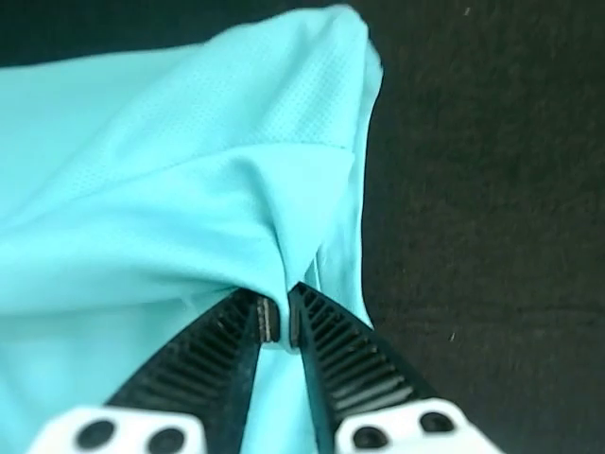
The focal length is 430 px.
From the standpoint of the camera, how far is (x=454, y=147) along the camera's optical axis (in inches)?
6.93

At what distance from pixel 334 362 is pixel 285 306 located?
0.035m

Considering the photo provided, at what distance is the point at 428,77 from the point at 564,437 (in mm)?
185

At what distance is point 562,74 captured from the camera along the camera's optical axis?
171mm

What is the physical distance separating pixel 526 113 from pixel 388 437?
0.149 m

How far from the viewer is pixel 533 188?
0.181 meters

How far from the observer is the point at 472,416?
0.205 meters

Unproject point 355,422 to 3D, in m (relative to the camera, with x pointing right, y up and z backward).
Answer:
(0.008, -0.035, -0.076)

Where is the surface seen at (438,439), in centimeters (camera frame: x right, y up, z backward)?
(2.2, -3.7, -7.4)

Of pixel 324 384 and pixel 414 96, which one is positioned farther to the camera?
pixel 414 96

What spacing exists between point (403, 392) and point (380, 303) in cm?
10.6

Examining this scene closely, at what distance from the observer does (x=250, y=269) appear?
13.3cm

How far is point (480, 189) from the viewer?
180 mm

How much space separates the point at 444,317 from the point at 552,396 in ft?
0.225

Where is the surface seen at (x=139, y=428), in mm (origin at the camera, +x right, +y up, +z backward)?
(-30, -34, -73)

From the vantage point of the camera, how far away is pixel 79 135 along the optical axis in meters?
0.158

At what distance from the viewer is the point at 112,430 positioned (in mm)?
73

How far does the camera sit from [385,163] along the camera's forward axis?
0.177 metres

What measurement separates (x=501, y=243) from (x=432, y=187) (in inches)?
1.58

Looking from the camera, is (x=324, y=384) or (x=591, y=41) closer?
(x=324, y=384)

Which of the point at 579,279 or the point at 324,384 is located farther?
the point at 579,279
